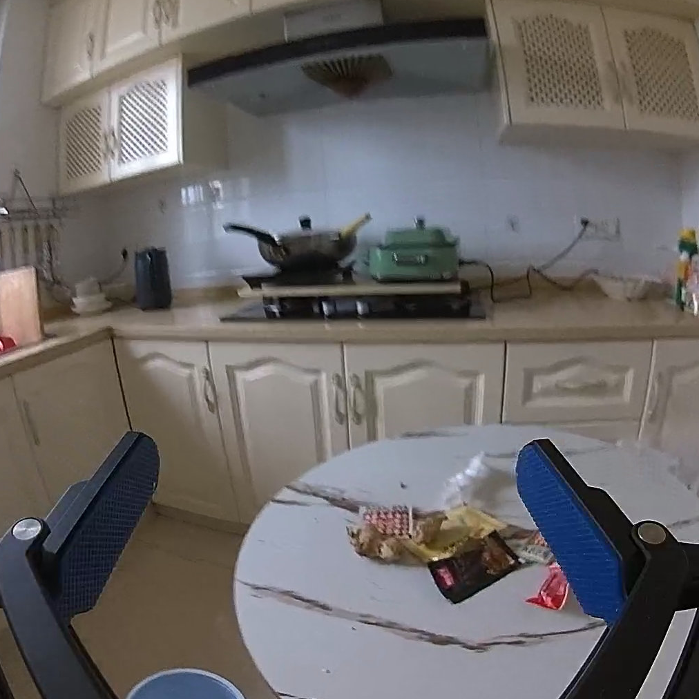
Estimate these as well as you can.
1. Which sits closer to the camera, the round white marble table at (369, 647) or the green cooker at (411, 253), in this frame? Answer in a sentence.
Checking the round white marble table at (369, 647) against the green cooker at (411, 253), the one with less depth is the round white marble table.
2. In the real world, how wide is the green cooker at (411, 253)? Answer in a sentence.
From the image, the width of the green cooker at (411, 253) is estimated at 145 mm.
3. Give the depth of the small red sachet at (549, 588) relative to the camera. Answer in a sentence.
The estimated depth of the small red sachet at (549, 588) from the camera is 244 mm.
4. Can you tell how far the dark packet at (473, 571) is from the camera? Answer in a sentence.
The estimated depth of the dark packet at (473, 571) from the camera is 281 mm.
